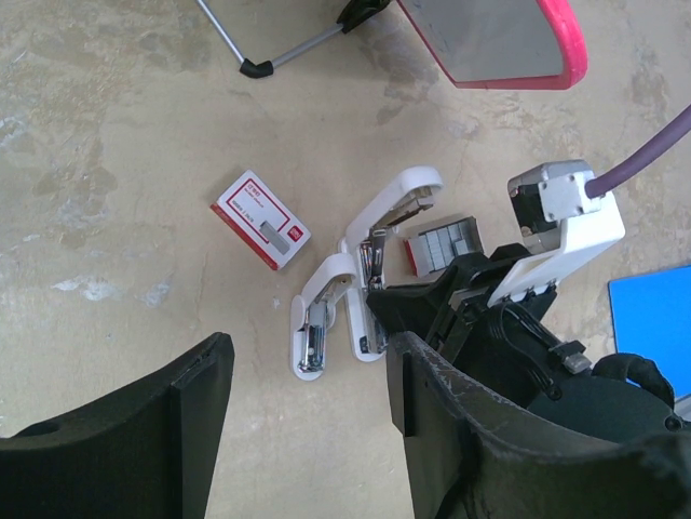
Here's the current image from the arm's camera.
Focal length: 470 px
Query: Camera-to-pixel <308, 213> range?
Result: ~375 millimeters
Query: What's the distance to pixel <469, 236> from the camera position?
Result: ~442 millimeters
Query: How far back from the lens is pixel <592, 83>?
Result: ~556 millimeters
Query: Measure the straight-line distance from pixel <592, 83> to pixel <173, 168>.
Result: ~497 millimeters
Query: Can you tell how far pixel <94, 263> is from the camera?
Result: ~303 millimeters
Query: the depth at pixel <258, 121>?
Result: ~361 millimeters
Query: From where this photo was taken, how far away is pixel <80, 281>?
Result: ~298 millimeters
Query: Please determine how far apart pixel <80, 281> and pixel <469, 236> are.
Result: ~326 millimeters
